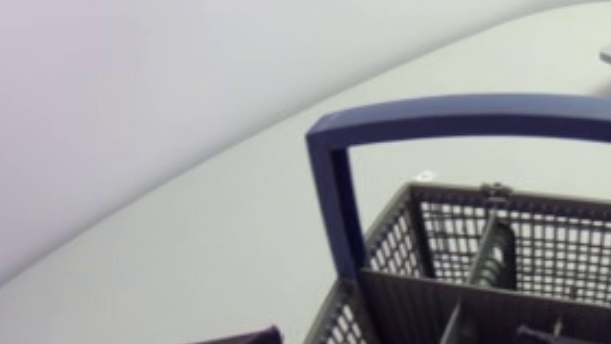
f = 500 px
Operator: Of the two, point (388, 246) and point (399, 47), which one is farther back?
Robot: The more distant is point (399, 47).
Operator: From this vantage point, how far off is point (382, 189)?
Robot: I'd say 50.5 centimetres.
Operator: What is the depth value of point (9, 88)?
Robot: 54.6 centimetres from the camera.
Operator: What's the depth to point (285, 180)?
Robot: Its depth is about 57.4 centimetres.
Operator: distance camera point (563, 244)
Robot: Maybe 26.0 centimetres.
